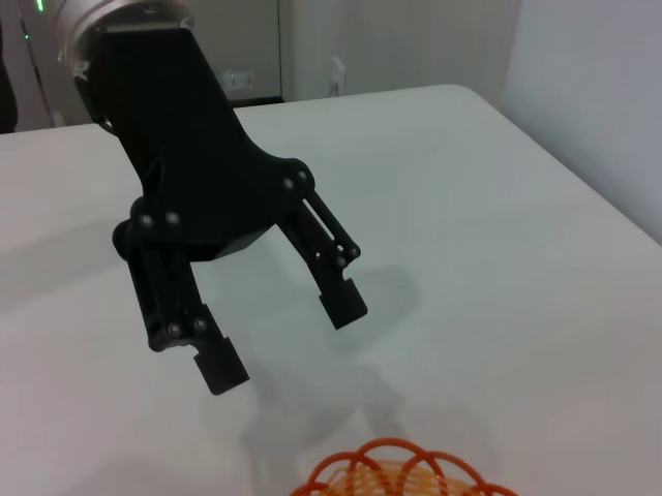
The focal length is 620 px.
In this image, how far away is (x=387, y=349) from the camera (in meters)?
0.431

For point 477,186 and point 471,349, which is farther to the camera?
point 477,186

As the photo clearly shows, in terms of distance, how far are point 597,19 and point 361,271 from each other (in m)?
0.345

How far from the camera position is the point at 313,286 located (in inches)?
18.74

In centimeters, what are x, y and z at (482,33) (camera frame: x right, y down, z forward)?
(18.5, -27.8, 80.9)

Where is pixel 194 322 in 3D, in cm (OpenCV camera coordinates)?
(-5.3, 2.7, 23.2)

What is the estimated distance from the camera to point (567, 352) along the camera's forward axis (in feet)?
1.443

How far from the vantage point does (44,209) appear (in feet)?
1.750

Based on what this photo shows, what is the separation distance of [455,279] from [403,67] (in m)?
0.710

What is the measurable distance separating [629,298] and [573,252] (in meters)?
0.061

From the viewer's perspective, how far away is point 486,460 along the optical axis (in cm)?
36.8

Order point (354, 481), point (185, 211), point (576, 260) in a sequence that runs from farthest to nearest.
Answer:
point (576, 260) > point (354, 481) > point (185, 211)

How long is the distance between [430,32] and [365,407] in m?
0.745

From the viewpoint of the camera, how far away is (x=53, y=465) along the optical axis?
34.8cm

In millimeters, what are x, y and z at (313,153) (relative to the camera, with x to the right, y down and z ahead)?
(-24, -98, 635)

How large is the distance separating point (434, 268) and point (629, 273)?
0.521ft

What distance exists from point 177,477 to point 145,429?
0.039 metres

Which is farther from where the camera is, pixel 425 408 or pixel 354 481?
pixel 425 408

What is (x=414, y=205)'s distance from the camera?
572 millimetres

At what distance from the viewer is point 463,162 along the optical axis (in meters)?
0.640

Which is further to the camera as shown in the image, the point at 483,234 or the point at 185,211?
the point at 483,234

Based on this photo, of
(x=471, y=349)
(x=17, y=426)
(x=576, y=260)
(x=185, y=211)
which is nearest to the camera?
(x=185, y=211)

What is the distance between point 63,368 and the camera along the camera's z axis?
1.318 ft
